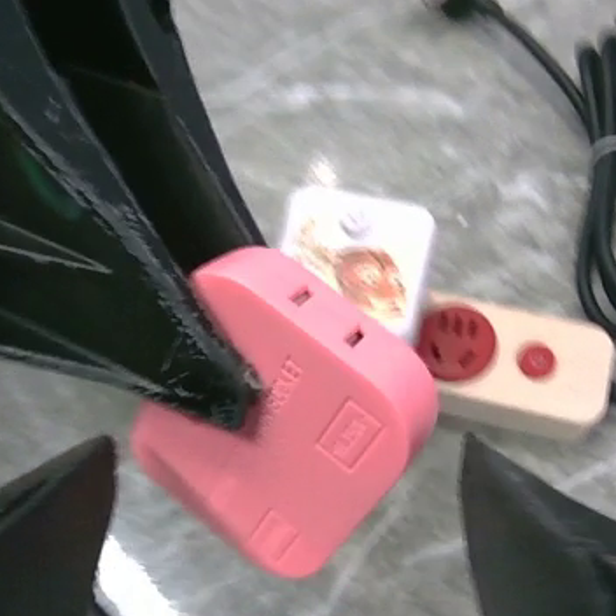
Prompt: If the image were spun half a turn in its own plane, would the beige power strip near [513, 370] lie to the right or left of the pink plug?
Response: left

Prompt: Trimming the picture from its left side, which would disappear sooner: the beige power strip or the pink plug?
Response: the pink plug

